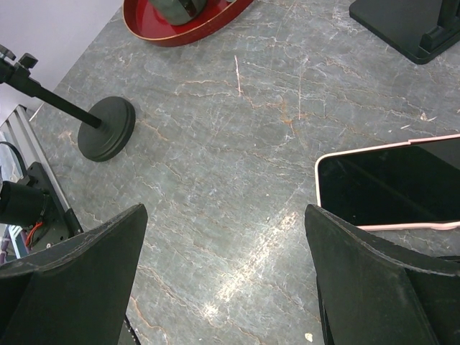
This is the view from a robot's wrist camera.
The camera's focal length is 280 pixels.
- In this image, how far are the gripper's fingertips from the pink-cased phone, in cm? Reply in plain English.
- Distance from the fingertips to the pink-cased phone: 18.8 cm.
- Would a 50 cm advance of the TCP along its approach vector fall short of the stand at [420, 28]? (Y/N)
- N
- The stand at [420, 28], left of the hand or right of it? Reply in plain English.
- To center on the stand at [420, 28], the arm must translate right.
